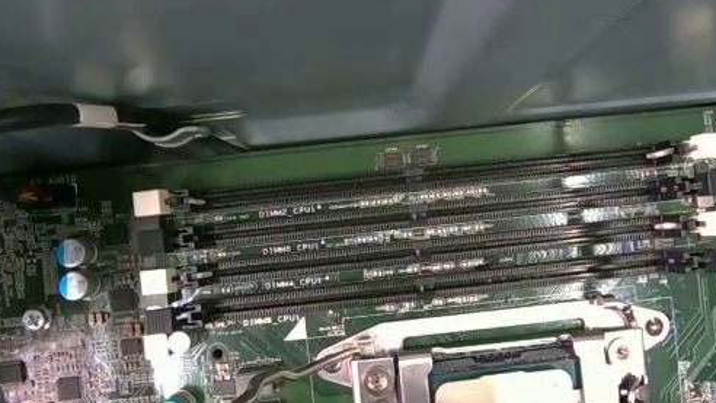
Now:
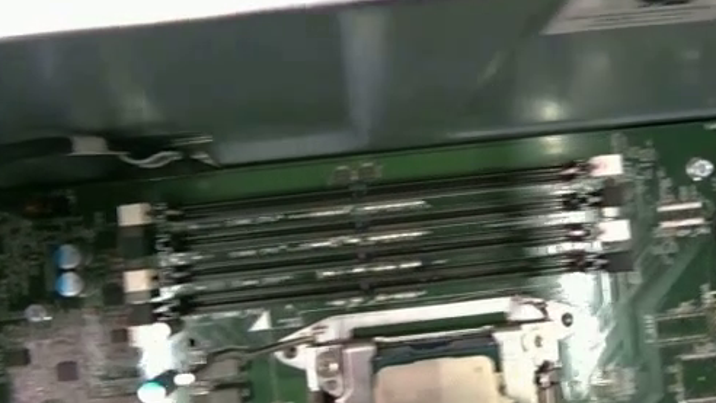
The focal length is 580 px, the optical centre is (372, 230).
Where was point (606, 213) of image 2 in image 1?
[699, 203]
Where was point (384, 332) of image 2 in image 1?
[443, 342]
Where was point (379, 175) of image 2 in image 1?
[435, 158]
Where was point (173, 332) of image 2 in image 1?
[195, 342]
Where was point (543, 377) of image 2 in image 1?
[628, 395]
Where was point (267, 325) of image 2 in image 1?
[305, 334]
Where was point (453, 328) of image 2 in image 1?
[523, 337]
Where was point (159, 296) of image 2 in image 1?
[179, 300]
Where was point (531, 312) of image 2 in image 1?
[614, 318]
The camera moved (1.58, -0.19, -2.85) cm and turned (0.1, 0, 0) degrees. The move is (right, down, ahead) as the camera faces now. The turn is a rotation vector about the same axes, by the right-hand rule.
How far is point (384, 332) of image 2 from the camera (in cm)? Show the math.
Same point in image 1: (443, 342)
Lens distortion: small
Corrected for the turn = (443, 342) rotated by (-0.1, 0, 0) degrees = (443, 343)
Shift in x = 443 − 384 = 59 px
Pixels from centre = 443 − 372 = 71 px
Depth = (focal length × move right − pixels from centre × move ahead) ÷ shift = (580 × 1.58 − 71 × (-2.85)) ÷ 59 = (916.4 − (-202.35)) ÷ 59 = 1118.75 ÷ 59 = 19.0 cm
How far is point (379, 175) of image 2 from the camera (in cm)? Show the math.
Same point in image 1: (435, 158)
Lens distortion: small
Corrected for the turn = (435, 158) rotated by (-0.1, 0, 0) degrees = (435, 159)
Shift in x = 435 − 379 = 56 px
Pixels from centre = 435 − 372 = 63 px
Depth = (focal length × move right − pixels from centre × move ahead) ÷ shift = (580 × 1.58 − 63 × (-2.85)) ÷ 56 = (916.4 − (-179.55)) ÷ 56 = 1095.95 ÷ 56 = 19.6 cm
